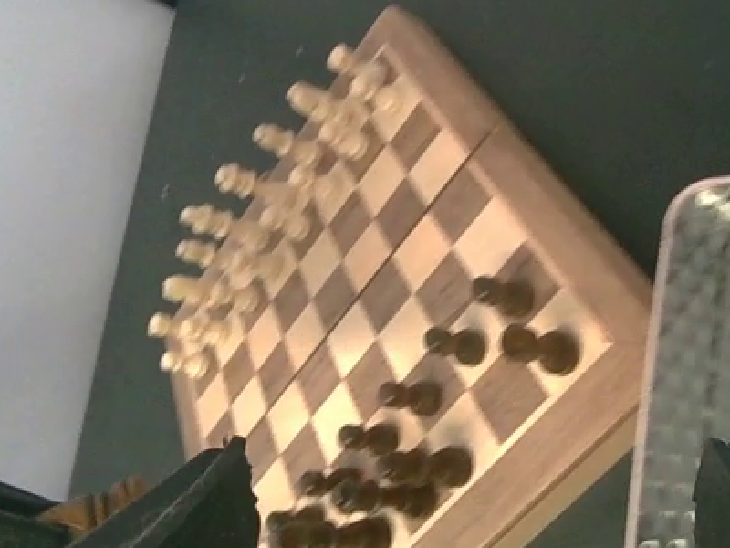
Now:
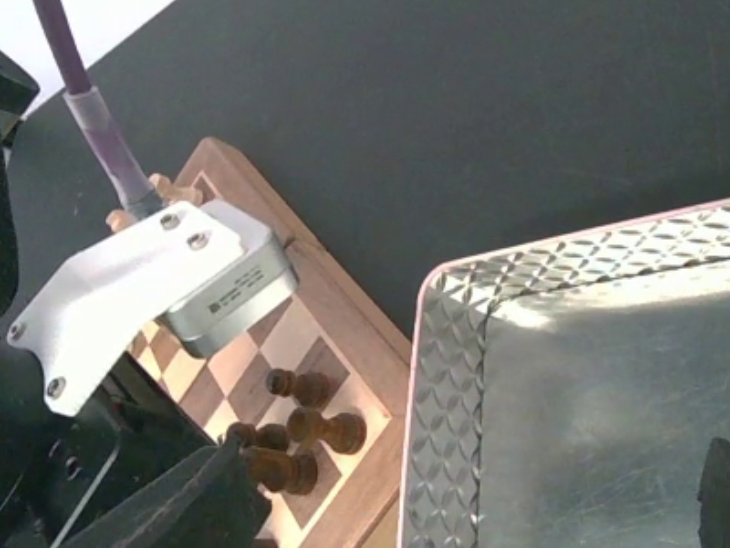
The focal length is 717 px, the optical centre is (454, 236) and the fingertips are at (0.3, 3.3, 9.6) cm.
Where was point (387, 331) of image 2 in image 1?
[604, 243]
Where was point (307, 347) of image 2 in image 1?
[511, 251]
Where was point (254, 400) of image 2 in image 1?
[446, 301]
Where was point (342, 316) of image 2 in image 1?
[553, 222]
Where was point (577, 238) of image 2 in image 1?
out of view
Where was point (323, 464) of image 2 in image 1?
[528, 382]
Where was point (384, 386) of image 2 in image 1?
[604, 306]
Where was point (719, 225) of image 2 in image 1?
out of view
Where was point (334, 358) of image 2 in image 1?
[543, 267]
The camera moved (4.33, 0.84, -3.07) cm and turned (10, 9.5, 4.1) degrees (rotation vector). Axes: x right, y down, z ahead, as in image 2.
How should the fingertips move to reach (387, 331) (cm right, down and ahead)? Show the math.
Same point in image 1: (604, 243)
Lens distortion: small
Corrected for the turn = (604, 243) rotated by (-10, -9.5, -4.1) degrees = (489, 362)
Disparity in x = 489 − 387 = 102 px
Pixels from centre = 489 − 454 = 35 px
Depth = (focal length × move right − pixels from centre × move ahead) ÷ disparity = (717 × 4.33 − 35 × (-3.07)) ÷ 102 = (3104.61 − (-107.45)) ÷ 102 = 3212.06 ÷ 102 = 31.5 cm
Right of the camera = (x − centre x) × depth ÷ focal length = (387 − 454) × 31.5 ÷ 717 = -2.9 cm
Down from the camera = (y − centre y) × depth ÷ focal length = (331 − 236) × 31.5 ÷ 717 = 4.2 cm
Offset = (right, down, depth) − fingertips = (-2.9, 4.2, 31.5) − (0.3, 3.3, 9.6) = (-3.2, 0.9, 21.9) cm
Between the fingers? no
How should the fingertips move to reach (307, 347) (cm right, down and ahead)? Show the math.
Same point in image 1: (511, 251)
Lens distortion: small
Corrected for the turn = (511, 251) rotated by (-10, -9.5, -4.1) degrees = (397, 378)
Disparity in x = 397 − 307 = 90 px
Pixels from centre = 397 − 454 = -57 px
Depth = (focal length × move right − pixels from centre × move ahead) ÷ disparity = (717 × 4.33 − (-57) × (-3.07)) ÷ 90 = (3104.61 − 174.99) ÷ 90 = 2929.62 ÷ 90 = 32.6 cm
Right of the camera = (x − centre x) × depth ÷ focal length = (307 − 454) × 32.6 ÷ 717 = -6.7 cm
Down from the camera = (y − centre y) × depth ÷ focal length = (347 − 236) × 32.6 ÷ 717 = 5.0 cm
Offset = (right, down, depth) − fingertips = (-6.7, 5.0, 32.6) − (0.3, 3.3, 9.6) = (-7.0, 1.7, 23.0) cm
Between the fingers? no
